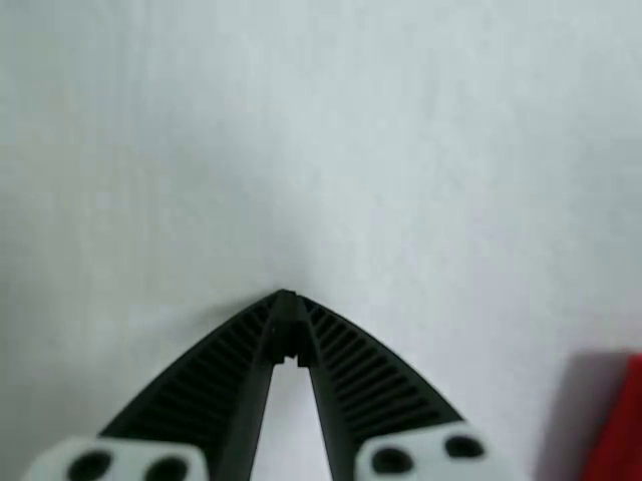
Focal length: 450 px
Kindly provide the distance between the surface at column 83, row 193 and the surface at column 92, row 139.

1.5 centimeters

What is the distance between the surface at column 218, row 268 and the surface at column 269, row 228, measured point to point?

1.8 centimeters

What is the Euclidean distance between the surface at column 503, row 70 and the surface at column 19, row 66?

12.3 centimeters

